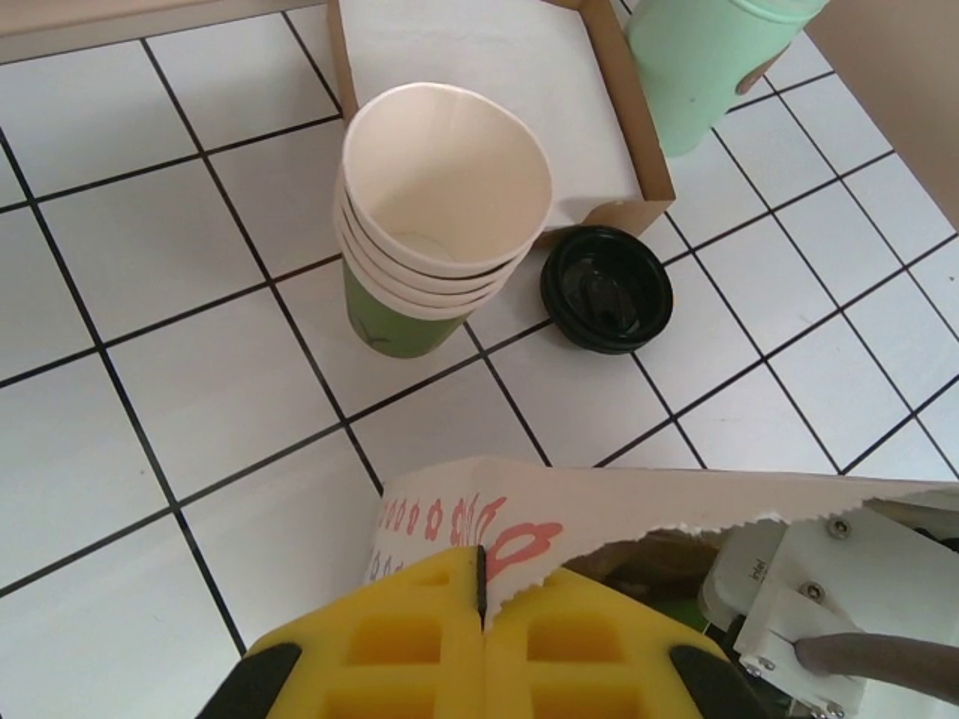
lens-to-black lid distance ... 41.2 cm
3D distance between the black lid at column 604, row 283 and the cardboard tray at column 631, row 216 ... 5.0 cm
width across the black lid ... 8.8 cm
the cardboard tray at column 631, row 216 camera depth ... 41.0 cm
